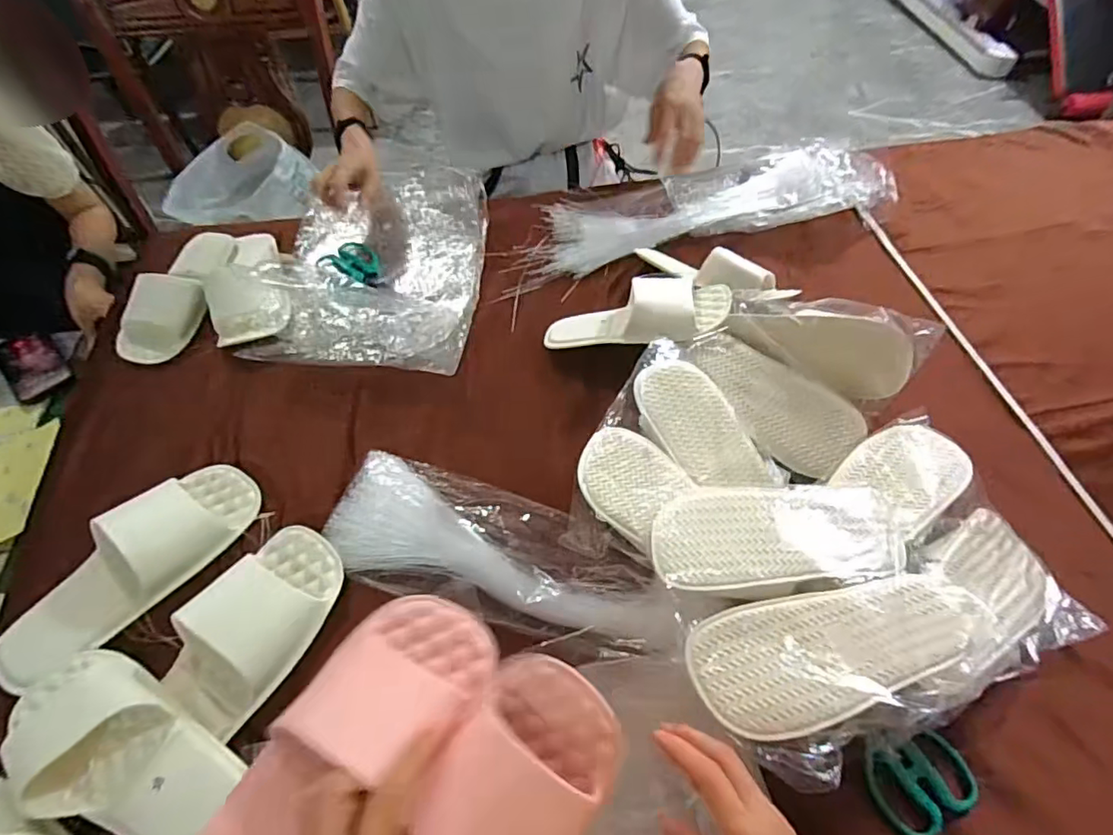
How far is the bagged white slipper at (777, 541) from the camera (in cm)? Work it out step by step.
Edges: (650, 547), (902, 539)
Physical span parallel to the image plane ≈ 23.7 cm
Span in pixels = √((902 - 650)² + (547 - 539)²) = 252 px
Focal length ≈ 570 px
Depth = focal length · physical span / span in pixels = 570 · 23.7 / 252 = 53.6 cm
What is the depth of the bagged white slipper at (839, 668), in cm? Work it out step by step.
Edges: (692, 684), (995, 623)
Physical span parallel to the image plane ≈ 25.8 cm
Span in pixels = √((995 - 692)² + (684 - 623)²) = 309 px
Depth = focal length · physical span / span in pixels = 570 · 25.8 / 309 = 47.6 cm
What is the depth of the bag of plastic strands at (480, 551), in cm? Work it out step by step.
Edges: (332, 509), (680, 620)
Physical span parallel to the image plane ≈ 37.5 cm
Span in pixels = √((680 - 332)² + (620 - 509)²) = 365 px
Depth = focal length · physical span / span in pixels = 570 · 37.5 / 365 = 58.6 cm
